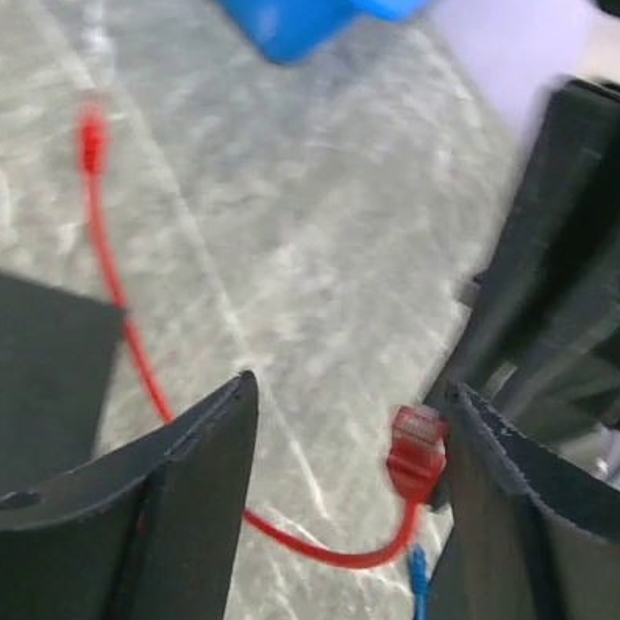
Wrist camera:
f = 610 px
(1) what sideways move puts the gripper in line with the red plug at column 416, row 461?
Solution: Probably 0.016 metres right.
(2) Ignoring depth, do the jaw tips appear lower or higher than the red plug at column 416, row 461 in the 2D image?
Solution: The jaw tips are higher in the 2D image.
